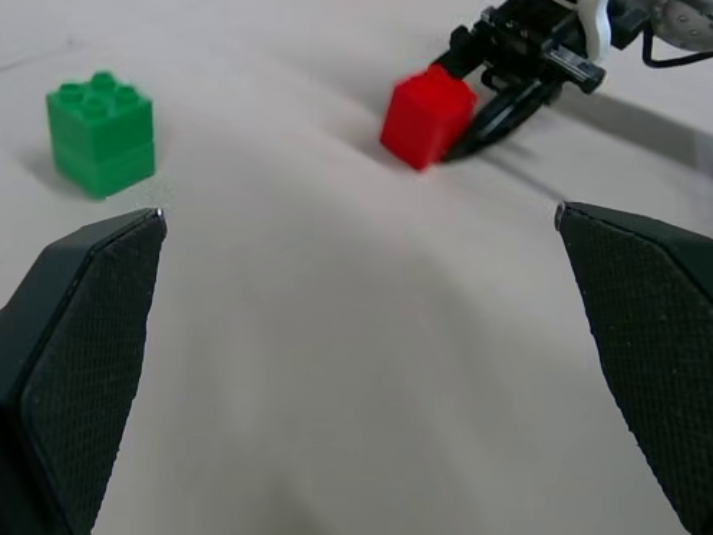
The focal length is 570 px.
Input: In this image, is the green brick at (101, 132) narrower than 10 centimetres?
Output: yes
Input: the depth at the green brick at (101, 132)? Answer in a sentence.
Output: The green brick at (101, 132) appears at a camera distance of 22.3 centimetres.
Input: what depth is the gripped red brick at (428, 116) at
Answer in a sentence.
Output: The gripped red brick at (428, 116) lies at roughly 27.3 centimetres from the camera.
